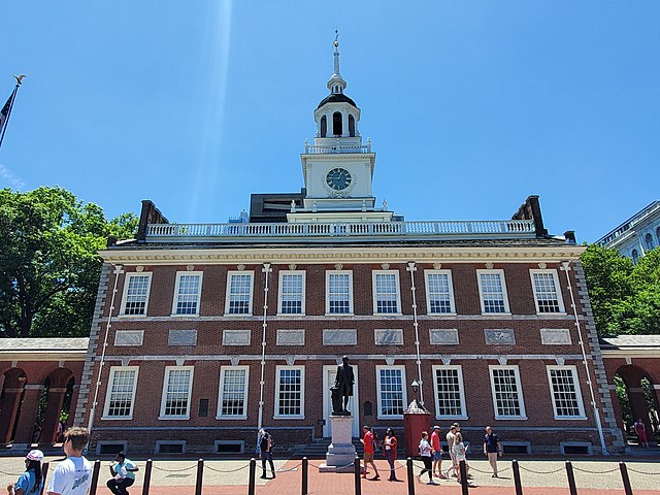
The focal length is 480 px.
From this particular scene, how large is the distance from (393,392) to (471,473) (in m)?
5.99

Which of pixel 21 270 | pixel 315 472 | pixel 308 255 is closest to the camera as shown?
pixel 315 472

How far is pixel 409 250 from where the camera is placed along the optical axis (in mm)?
22531

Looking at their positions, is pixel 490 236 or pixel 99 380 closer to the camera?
pixel 99 380

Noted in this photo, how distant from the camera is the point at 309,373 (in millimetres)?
20875

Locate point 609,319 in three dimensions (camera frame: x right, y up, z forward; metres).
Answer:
(19.74, -5.05, 33.53)

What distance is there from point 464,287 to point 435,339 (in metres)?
2.93

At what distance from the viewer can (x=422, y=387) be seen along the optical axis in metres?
20.6

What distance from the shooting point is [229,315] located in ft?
71.9

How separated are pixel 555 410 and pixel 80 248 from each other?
2943cm

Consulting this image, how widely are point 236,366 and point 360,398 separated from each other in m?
5.61

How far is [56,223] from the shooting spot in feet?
109

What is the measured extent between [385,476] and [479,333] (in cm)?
919

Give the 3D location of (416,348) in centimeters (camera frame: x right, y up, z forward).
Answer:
(382, -446, 2111)

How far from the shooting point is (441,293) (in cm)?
2222

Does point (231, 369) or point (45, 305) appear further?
point (45, 305)

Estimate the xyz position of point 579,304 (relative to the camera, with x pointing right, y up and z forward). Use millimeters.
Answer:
(11440, -2629, 21844)

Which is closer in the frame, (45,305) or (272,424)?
(272,424)

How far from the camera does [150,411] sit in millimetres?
20469

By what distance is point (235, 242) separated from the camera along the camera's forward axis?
25.0 metres

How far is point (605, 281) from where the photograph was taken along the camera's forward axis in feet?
120

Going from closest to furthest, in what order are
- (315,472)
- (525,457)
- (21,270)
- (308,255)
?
1. (315,472)
2. (525,457)
3. (308,255)
4. (21,270)

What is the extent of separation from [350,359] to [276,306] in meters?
4.14
